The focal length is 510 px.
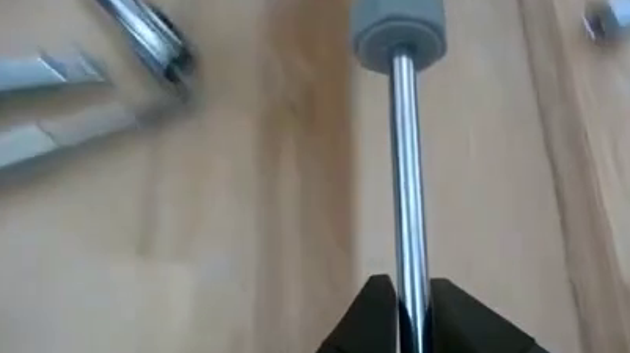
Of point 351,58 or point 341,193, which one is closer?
point 341,193

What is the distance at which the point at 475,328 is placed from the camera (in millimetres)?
76

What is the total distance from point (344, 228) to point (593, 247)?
83mm

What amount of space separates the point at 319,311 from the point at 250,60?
0.292 feet

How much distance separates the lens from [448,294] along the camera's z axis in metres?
0.09

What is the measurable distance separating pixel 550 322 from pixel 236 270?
0.306ft

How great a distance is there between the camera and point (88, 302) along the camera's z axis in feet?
0.43

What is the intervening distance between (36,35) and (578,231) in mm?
185

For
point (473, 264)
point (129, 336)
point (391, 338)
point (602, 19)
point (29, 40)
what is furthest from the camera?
point (602, 19)

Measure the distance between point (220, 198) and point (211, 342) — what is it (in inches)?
1.63

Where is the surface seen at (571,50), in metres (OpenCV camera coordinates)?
(0.106, -0.052, 0.204)

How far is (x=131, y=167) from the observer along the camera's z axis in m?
0.15

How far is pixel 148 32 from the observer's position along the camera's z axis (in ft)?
0.53

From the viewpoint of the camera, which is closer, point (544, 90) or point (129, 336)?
point (129, 336)

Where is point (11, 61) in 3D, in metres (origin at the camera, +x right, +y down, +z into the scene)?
(-0.083, -0.031, 0.152)

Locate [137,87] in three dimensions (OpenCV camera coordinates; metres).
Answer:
(-0.054, -0.027, 0.167)

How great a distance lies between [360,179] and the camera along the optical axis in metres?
0.16

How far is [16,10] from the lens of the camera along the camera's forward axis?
0.18 m

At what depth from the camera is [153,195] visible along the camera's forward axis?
0.15 meters

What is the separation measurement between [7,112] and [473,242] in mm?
141

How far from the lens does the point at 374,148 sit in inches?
6.55

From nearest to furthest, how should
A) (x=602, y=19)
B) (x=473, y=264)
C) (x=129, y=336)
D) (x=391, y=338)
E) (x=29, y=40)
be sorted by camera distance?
1. (x=391, y=338)
2. (x=129, y=336)
3. (x=473, y=264)
4. (x=29, y=40)
5. (x=602, y=19)
